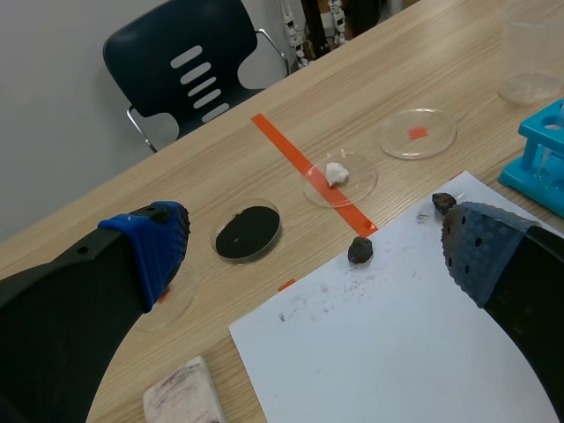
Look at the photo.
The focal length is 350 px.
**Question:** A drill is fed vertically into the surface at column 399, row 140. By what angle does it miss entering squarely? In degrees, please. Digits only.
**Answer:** 0

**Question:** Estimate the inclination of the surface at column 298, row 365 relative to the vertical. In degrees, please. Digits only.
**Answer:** 89

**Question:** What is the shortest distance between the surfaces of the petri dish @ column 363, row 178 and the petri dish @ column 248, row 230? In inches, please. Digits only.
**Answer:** 1.5

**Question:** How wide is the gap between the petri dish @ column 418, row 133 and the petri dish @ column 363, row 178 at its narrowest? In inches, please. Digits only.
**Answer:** 0.9

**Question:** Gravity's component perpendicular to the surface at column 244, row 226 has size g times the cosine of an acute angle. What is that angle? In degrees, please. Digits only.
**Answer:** 2

